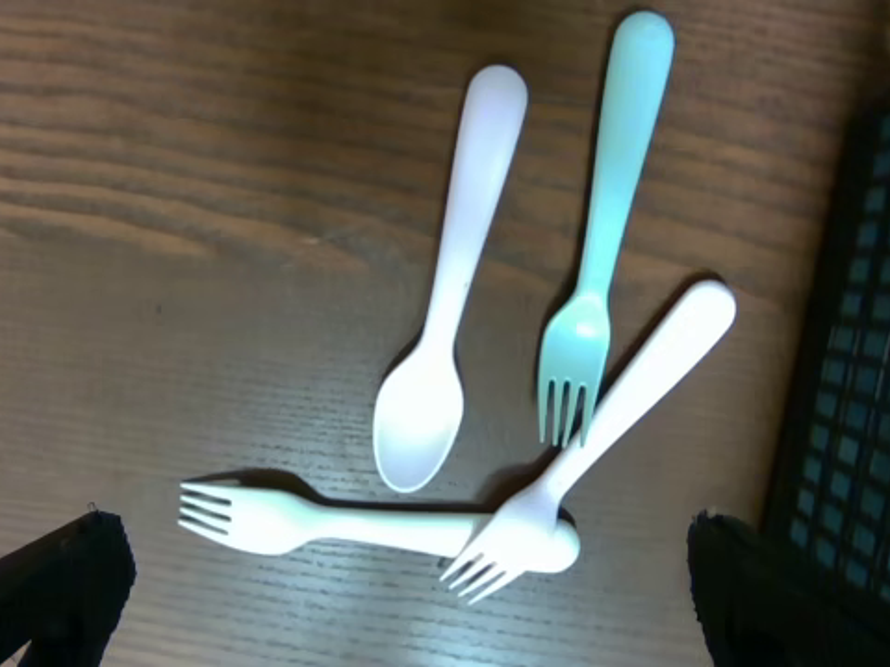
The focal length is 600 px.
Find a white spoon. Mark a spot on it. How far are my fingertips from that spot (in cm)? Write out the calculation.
Where the fingertips would meet: pixel (396, 547), depth ~ 9.5 cm
White spoon: pixel (421, 395), depth ~ 22.7 cm
Forward = object depth - fingertip depth = 22.7 - 9.5 = 13.2 cm
Right of the fingertips ~ 0.8 cm
Down from the fingertips ~ -1.1 cm
Distance = sqrt(forward**2 + right**2 + down**2) = sqrt(13.2**2 + 0.8**2 + (-1.1)**2) = 13.3 cm
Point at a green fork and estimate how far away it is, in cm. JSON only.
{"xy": [573, 351], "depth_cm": 22.9}
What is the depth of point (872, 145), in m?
0.212
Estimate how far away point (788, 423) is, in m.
0.235
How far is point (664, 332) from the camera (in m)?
0.228
